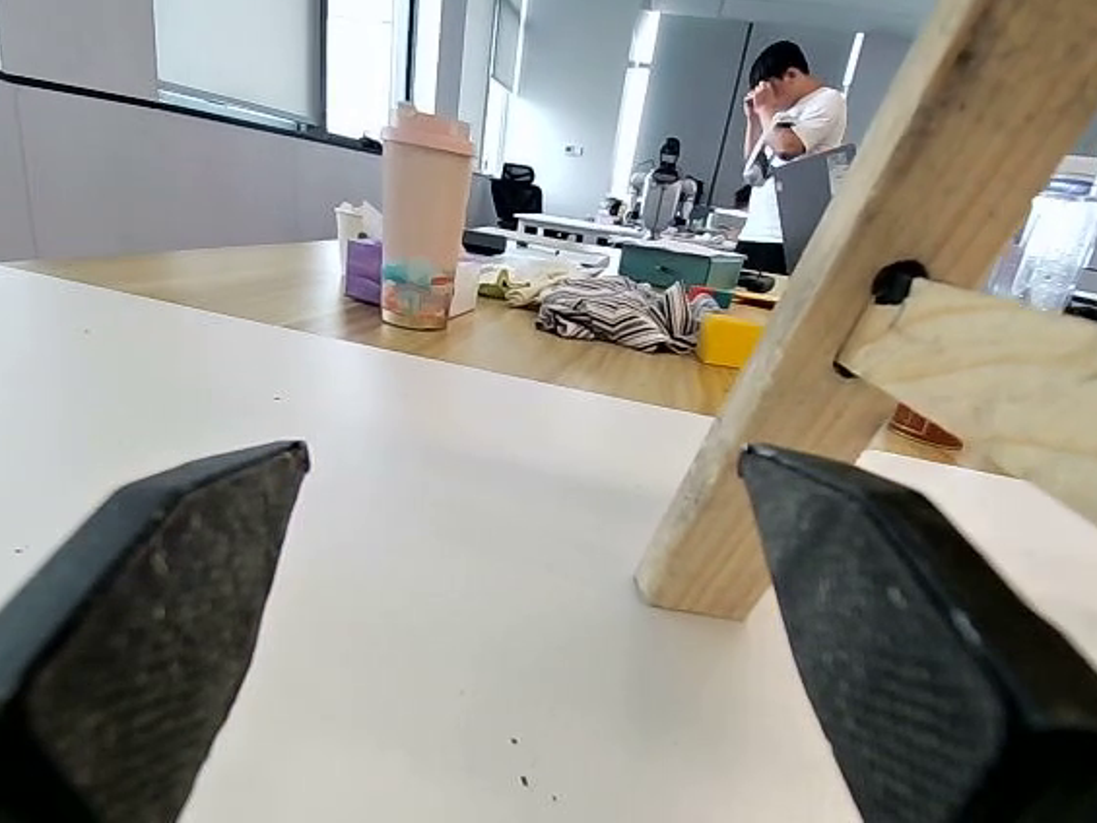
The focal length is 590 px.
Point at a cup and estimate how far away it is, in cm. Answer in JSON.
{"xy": [428, 152], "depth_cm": 50.6}
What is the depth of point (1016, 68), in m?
0.117
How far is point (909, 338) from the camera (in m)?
0.123
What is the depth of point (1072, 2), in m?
0.111
